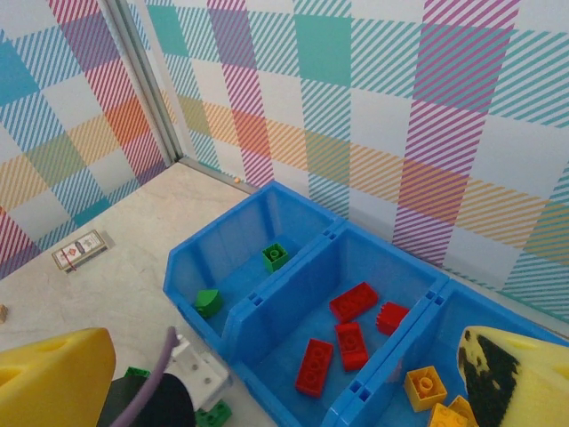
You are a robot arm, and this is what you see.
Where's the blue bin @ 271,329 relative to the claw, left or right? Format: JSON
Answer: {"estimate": "left"}
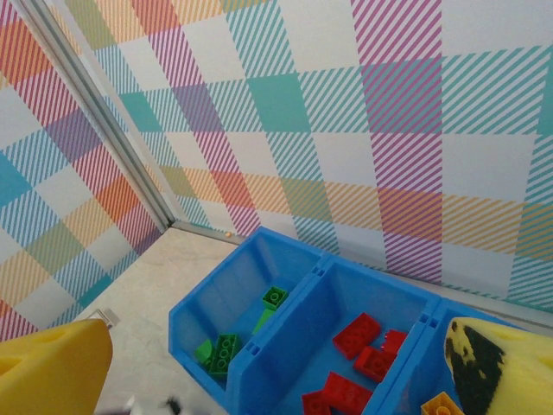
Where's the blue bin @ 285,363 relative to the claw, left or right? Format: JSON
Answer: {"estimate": "right"}
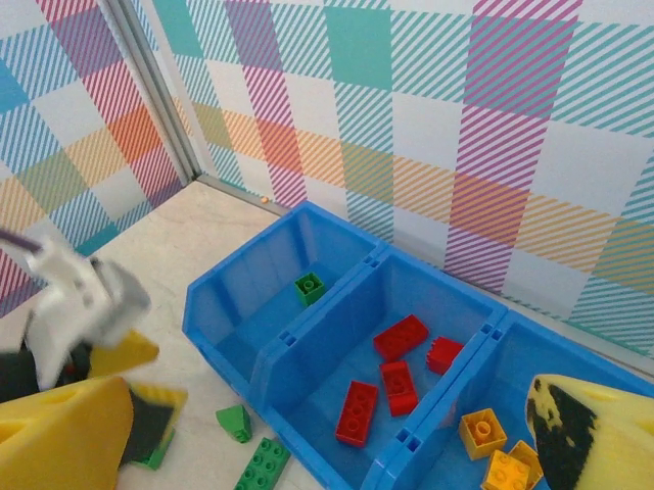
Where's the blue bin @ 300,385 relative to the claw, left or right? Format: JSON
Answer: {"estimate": "left"}
